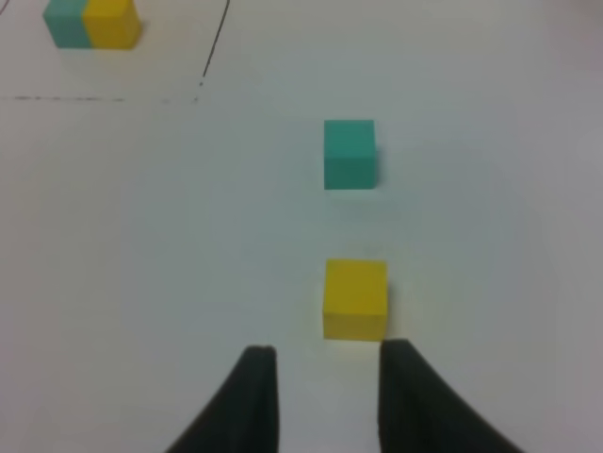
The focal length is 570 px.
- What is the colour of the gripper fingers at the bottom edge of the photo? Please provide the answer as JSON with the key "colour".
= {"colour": "black"}
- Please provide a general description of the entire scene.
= The photo shows a pale, smooth surface on which teal and yellow blocks are placed. One teal block and one yellow block stand apart near the middle, while another teal and yellow pair sits side by side in the upper left, near thin dark lines on the surface. The dark fingers of a gripper extend into view from the bottom edge.
- Based on this photo, what's the distance between the surface at [464, 100] and the yellow cube near [355, 298], in centimetres? Number only.
= 24.1
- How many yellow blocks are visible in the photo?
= There are two yellow blocks.
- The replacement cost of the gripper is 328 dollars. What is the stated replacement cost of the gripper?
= 328 dollars
- distance camera the yellow cube near [355, 298]
Report lengths in centimetres. Number only.
= 34.2
